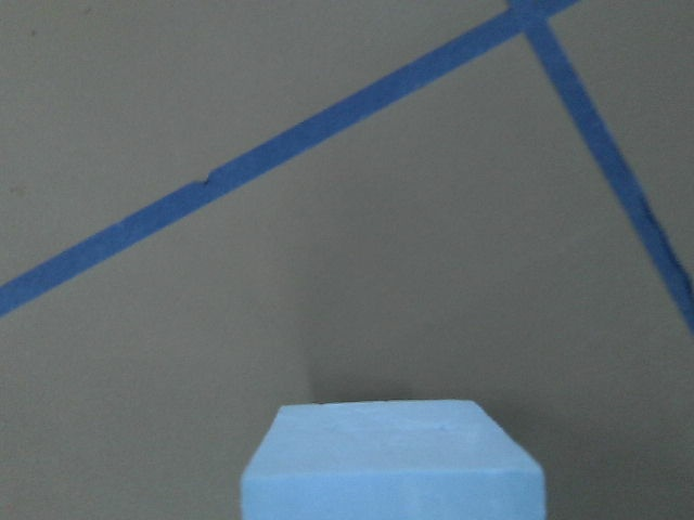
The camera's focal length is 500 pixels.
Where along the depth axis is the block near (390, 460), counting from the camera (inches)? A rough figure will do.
The estimated depth of the block near (390, 460) from the camera is 4 in.

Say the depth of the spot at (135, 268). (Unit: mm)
In this image, the depth of the spot at (135, 268) is roughly 184 mm.

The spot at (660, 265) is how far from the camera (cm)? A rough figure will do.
In camera coordinates, the spot at (660, 265) has a depth of 18 cm.

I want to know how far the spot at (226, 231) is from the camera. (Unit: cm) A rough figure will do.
The spot at (226, 231) sits 18 cm from the camera.

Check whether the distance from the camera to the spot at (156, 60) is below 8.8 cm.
no

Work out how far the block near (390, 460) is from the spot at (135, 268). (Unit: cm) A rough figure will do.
The real-world distance between the block near (390, 460) and the spot at (135, 268) is approximately 12 cm.

